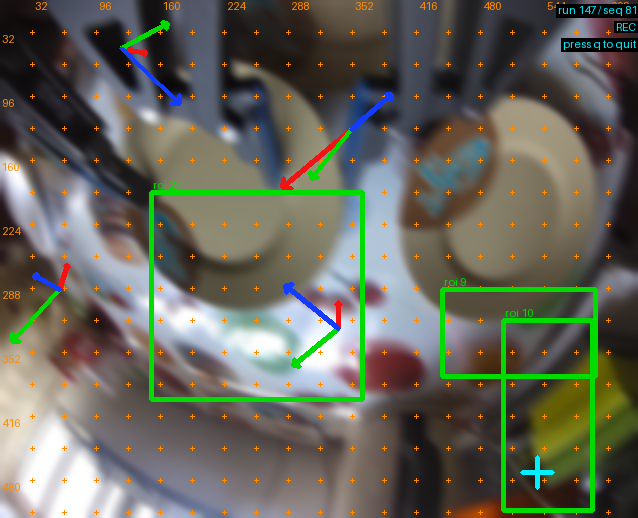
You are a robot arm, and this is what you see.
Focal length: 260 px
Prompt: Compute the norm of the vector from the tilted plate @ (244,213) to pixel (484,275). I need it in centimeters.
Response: Roughly 15.6 cm in a straight line.

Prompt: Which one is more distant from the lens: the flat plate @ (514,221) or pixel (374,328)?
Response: Pixel (374,328) lies farther out.

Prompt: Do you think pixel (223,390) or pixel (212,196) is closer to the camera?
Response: The nearer one is pixel (212,196).

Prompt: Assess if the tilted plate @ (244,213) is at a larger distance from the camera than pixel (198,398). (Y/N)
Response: N

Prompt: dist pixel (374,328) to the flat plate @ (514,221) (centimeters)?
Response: About 13.4 cm, straight-line.

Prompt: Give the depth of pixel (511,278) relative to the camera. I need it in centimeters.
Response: Roughly 14.7 cm from the viewpoint.

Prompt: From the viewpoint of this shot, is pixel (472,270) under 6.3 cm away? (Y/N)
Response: N

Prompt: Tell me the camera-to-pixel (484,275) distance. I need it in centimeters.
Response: The depth is 15.2 cm.

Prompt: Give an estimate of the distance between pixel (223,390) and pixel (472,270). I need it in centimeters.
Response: That's roughly 36.5 cm.

